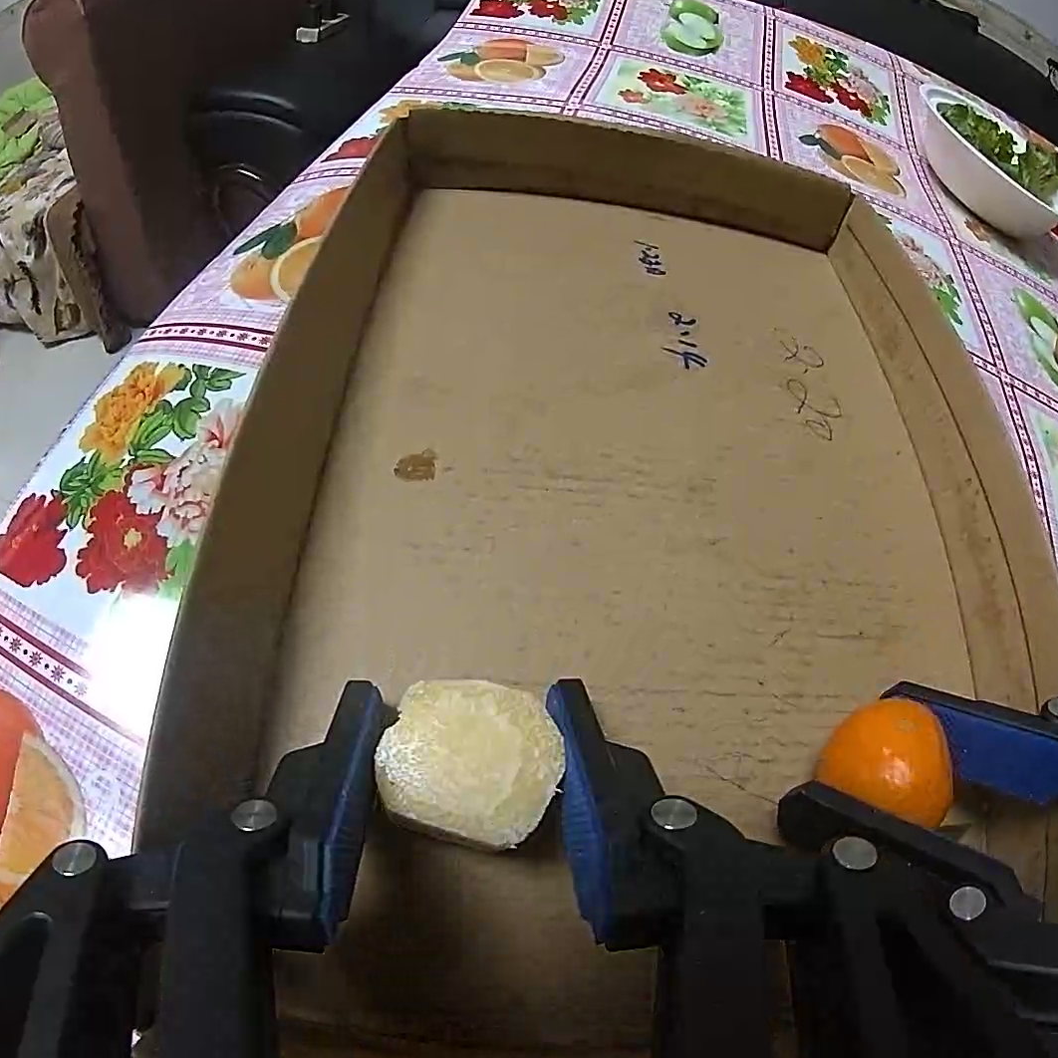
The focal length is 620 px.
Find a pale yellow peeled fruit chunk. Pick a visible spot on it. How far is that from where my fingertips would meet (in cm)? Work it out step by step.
Where the fingertips would meet: pixel (461, 699), depth ≈ 13.1 cm
Pale yellow peeled fruit chunk: pixel (473, 756), depth ≈ 9.7 cm
Forward = object depth − fingertip depth = 9.7 − 13.1 = -3.4 cm
Right of the fingertips ≈ 0.2 cm
Down from the fingertips ≈ 0.1 cm
Distance = √(forward² + right² + down²) = √((-3.4)² + 0.2² + 0.1²) = 3.4 cm
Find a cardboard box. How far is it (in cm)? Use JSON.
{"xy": [623, 409], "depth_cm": 16.9}
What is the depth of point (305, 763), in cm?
9.3
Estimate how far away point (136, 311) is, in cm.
128.0
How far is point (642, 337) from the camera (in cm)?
18.5
